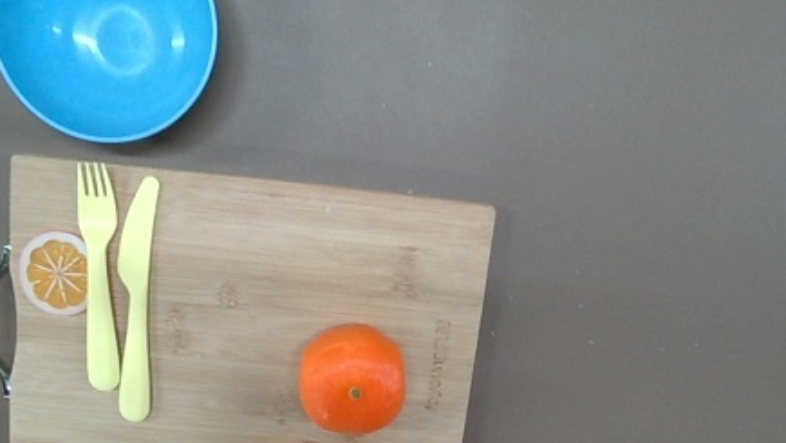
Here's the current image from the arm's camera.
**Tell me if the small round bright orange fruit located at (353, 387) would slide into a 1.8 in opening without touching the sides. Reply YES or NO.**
NO

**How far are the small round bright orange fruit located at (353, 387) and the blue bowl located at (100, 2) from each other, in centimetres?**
29.4 cm

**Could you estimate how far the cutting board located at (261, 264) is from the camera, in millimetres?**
486 mm

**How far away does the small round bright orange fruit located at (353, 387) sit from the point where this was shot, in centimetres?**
44.6 cm

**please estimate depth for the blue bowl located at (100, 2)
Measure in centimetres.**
44.4 cm

